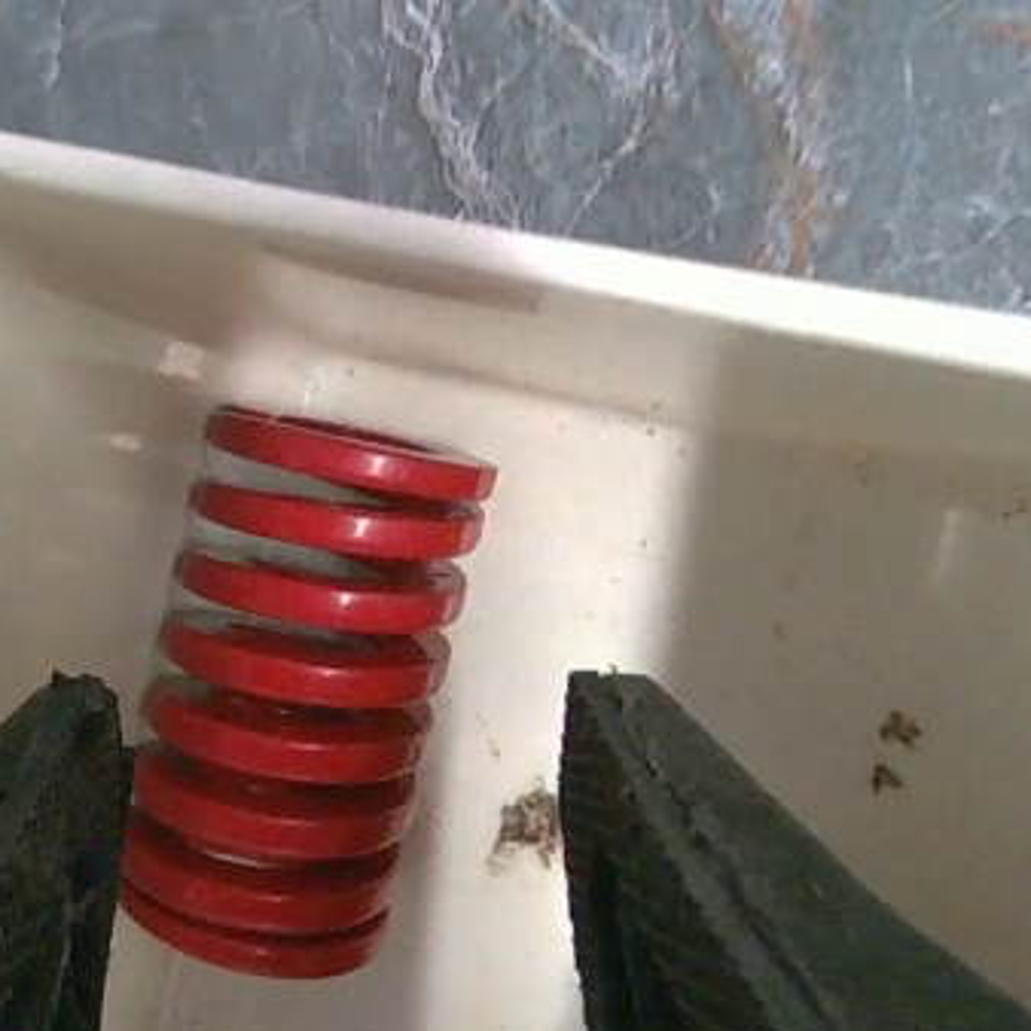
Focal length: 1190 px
Input: How wide does the large red spring located at (306, 687) measure?
A) 1.4 centimeters
B) 2.6 centimeters
Output: B
Input: Give an estimate of the overall length of the large red spring located at (306, 687).
A) 9.4 centimeters
B) 5.2 centimeters
C) 2.8 centimeters
D) 1.5 centimeters
Output: B
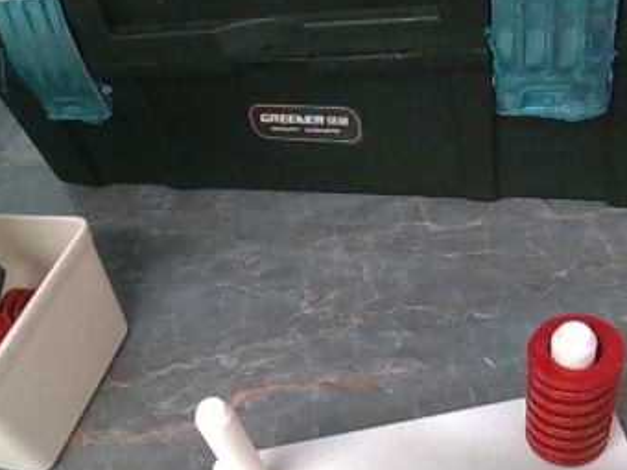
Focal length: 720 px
Input: How wide does the mounted spring located at (570, 387) measure?
A) 5.3 centimeters
B) 2.8 centimeters
Output: B
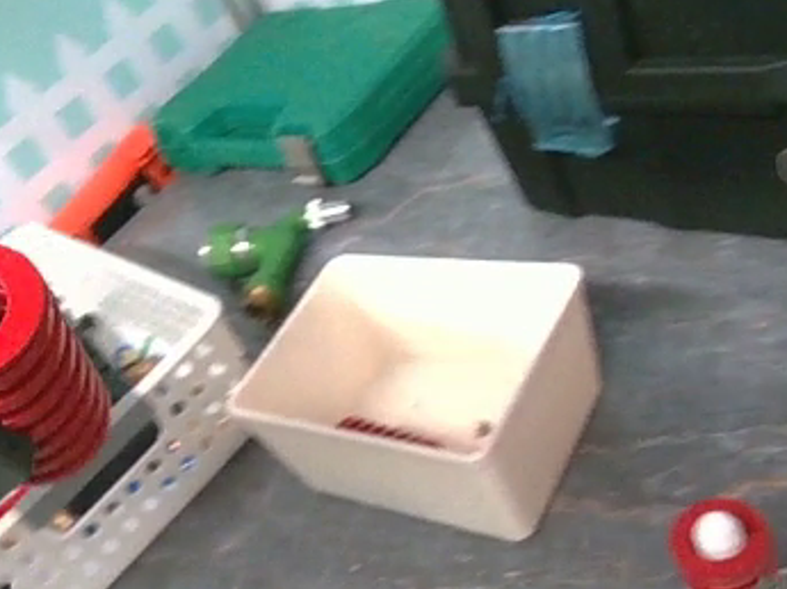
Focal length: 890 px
Input: How wide does the white bin located at (427, 384) measure?
A) 15.4 centimeters
B) 23.4 centimeters
Output: A
